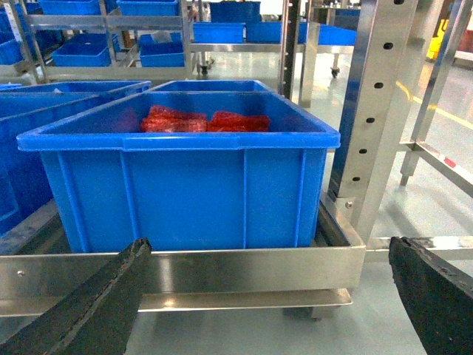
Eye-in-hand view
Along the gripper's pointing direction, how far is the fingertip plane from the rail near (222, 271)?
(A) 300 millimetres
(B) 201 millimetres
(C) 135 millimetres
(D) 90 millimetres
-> B
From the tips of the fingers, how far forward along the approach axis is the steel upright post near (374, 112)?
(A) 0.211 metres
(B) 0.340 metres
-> B
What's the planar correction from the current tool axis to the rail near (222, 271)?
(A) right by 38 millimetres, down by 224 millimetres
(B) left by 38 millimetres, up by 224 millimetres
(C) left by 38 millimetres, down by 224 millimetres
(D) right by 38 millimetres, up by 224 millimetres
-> C
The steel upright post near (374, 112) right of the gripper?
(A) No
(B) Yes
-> B
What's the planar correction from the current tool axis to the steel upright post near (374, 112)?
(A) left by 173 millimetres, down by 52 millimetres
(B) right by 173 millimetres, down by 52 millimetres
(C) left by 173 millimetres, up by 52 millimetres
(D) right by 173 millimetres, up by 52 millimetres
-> B
